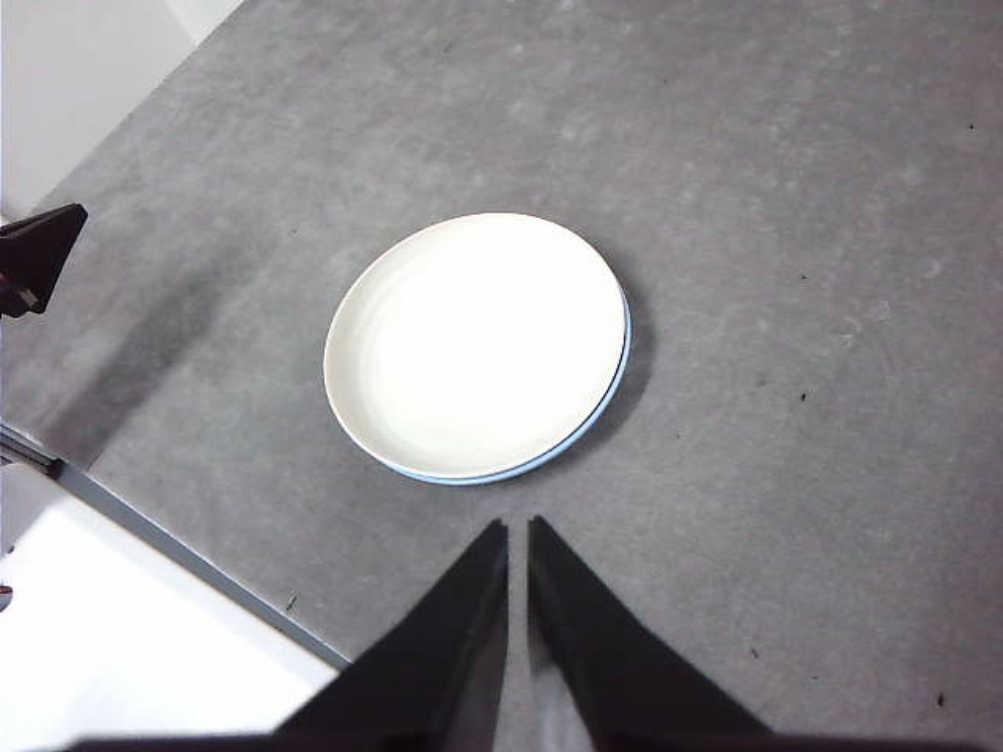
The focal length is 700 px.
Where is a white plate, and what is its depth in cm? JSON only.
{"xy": [478, 340], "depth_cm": 48.5}
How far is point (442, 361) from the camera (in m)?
0.484
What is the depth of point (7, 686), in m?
0.451
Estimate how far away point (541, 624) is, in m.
0.103
